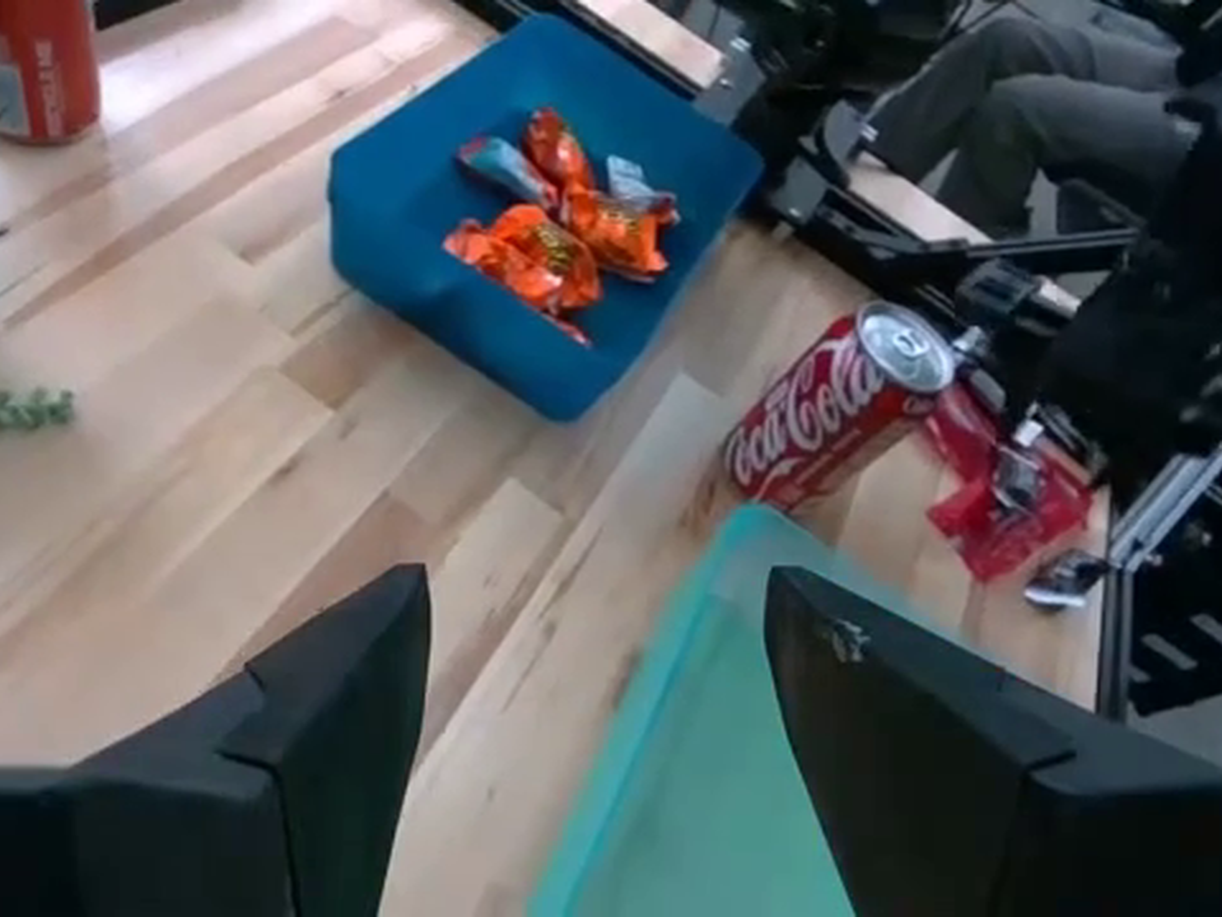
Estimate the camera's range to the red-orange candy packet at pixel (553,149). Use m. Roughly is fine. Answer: 0.56 m
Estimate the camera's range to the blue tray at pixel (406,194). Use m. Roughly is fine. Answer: 0.51 m
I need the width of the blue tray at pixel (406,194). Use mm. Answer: 208 mm
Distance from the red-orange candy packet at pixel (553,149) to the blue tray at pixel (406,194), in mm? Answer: 113 mm
